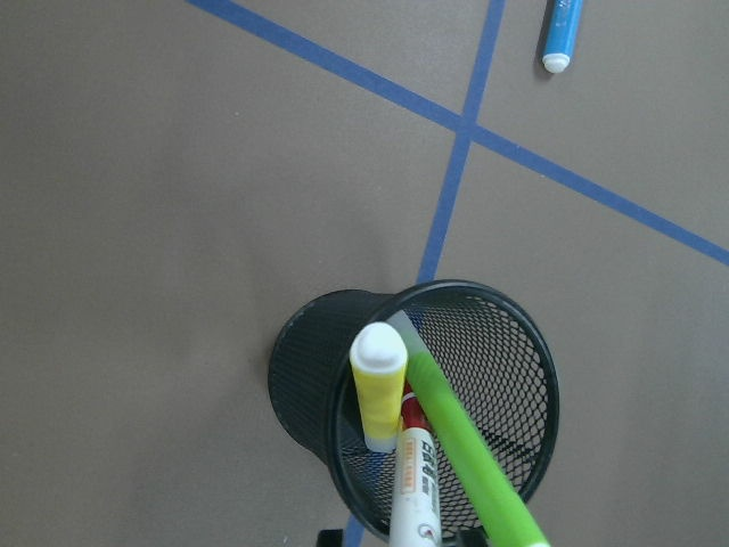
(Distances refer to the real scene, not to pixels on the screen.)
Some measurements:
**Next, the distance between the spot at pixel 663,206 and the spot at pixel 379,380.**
The distance separating the spot at pixel 663,206 and the spot at pixel 379,380 is roughly 11.5in.

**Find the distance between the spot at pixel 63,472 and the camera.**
The scene depth at the spot at pixel 63,472 is 8.5in.

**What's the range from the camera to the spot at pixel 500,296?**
From the lens, the spot at pixel 500,296 is about 7.4in away.

